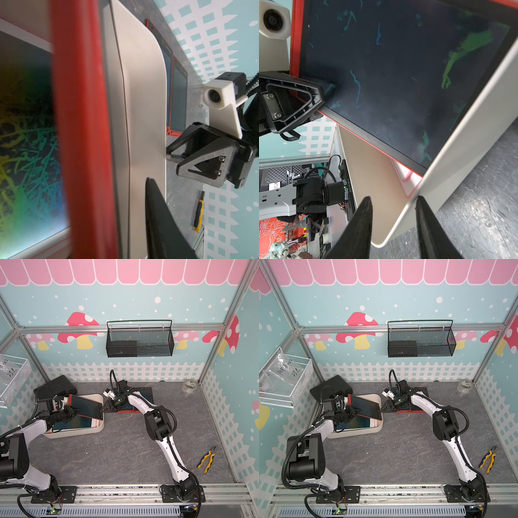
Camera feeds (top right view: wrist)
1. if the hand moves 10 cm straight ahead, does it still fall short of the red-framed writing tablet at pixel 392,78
no
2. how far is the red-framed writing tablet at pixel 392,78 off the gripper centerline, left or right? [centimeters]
left 0.3 cm
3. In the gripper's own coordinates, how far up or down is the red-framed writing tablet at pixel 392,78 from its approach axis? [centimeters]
up 6.7 cm
